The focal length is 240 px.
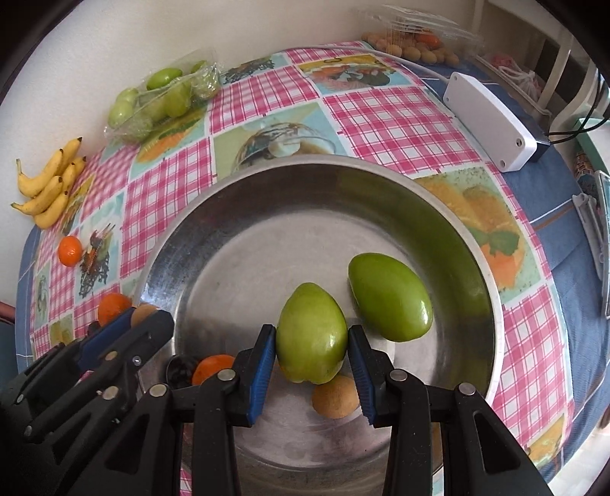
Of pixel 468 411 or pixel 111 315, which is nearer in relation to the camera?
pixel 468 411

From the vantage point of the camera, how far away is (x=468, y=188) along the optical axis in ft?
0.502

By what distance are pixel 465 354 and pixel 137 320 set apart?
198mm

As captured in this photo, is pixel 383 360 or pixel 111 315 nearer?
pixel 383 360

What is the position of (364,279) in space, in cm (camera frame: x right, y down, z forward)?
(2.9, 0.5, 12.0)

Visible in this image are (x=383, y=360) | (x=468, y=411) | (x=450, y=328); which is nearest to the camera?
(x=468, y=411)

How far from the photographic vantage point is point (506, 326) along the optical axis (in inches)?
4.73

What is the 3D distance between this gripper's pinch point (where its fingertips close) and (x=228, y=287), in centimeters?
6.8

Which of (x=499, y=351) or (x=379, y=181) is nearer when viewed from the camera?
(x=499, y=351)

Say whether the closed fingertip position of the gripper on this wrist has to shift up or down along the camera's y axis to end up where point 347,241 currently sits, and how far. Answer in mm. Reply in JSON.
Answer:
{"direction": "up", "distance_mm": 55}

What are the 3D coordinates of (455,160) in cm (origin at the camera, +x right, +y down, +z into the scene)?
(13.0, -9.7, 16.2)

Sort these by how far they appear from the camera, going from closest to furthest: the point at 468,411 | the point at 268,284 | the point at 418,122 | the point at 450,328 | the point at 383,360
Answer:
the point at 468,411, the point at 383,360, the point at 450,328, the point at 268,284, the point at 418,122

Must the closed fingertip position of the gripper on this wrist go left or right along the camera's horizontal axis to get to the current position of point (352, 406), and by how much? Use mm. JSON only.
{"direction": "right", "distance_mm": 22}

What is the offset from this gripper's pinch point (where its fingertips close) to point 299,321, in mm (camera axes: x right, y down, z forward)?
(-6, -12, -21)

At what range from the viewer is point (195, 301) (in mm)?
156

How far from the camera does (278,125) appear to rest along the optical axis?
7.65 inches

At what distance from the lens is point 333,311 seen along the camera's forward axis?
11.2 centimetres

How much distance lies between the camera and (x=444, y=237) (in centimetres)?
12.1

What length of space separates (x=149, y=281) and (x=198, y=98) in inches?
9.65

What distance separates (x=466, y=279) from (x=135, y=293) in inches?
8.46

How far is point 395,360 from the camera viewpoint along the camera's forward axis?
13.0cm

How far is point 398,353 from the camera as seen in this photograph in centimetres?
13.0

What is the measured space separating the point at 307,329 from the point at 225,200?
101mm

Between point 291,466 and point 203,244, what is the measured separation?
6.59 inches

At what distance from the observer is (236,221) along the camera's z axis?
0.158 metres

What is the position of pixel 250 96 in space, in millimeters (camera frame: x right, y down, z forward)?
(-70, -205, 217)

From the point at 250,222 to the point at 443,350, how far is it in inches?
6.13
